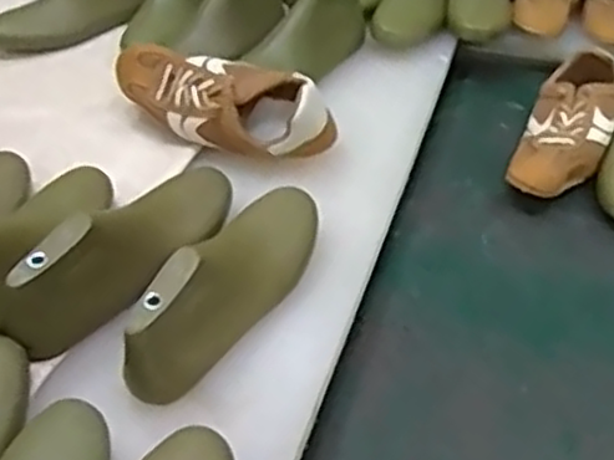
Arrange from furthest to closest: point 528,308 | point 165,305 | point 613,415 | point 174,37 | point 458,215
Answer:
point 174,37 → point 458,215 → point 528,308 → point 613,415 → point 165,305

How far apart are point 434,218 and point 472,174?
0.097m

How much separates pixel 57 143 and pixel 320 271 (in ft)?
1.314

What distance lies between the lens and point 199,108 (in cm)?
95.8

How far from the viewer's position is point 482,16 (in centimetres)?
120.1

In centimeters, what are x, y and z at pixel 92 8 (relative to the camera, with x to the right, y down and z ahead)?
(-30.1, -31.3, 118.7)

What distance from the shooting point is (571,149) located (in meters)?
0.987

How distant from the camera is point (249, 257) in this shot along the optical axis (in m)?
0.781

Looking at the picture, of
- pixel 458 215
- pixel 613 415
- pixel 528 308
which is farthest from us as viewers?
pixel 458 215

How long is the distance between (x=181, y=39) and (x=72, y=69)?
0.152 m

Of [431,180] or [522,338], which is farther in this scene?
[431,180]

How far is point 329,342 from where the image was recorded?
78.1 cm

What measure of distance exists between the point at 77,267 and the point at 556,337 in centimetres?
46.7

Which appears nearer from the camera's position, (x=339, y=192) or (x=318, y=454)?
(x=318, y=454)

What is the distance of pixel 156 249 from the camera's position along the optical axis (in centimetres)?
79.3

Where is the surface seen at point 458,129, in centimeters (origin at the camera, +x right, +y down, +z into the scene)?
(19.7, -13.0, 110.1)

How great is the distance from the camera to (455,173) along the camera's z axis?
1.029 metres

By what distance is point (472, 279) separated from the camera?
35.42 inches

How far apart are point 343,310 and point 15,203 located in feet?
1.212

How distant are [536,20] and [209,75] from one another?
501 millimetres

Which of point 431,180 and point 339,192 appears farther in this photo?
point 431,180

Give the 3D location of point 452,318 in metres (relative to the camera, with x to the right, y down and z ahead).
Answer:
(0.147, 0.090, 0.856)

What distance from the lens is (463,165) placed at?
104.2 cm
